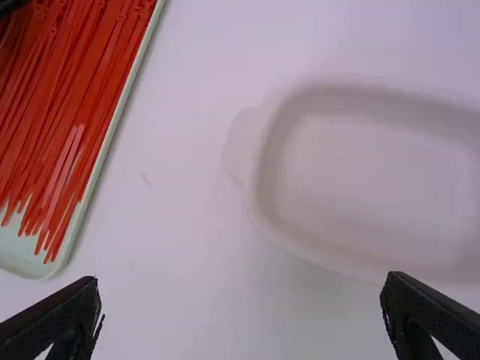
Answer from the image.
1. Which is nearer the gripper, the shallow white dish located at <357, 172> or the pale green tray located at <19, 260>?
shallow white dish
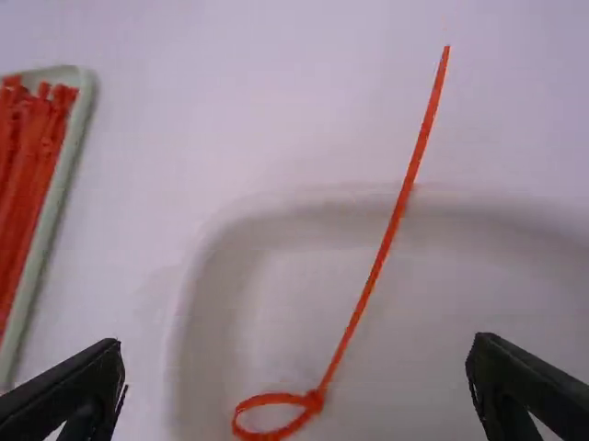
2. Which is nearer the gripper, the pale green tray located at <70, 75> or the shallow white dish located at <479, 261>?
shallow white dish
